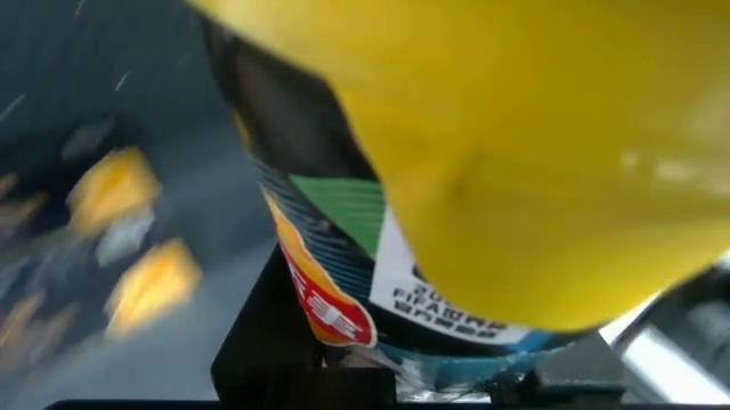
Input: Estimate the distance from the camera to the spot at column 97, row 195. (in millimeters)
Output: approx. 381mm
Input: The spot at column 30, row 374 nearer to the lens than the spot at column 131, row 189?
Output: yes
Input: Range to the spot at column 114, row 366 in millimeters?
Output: approx. 319mm
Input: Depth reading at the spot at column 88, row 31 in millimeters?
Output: approx. 312mm
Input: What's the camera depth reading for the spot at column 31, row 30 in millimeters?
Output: approx. 290mm
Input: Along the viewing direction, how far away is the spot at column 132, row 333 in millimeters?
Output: approx. 336mm
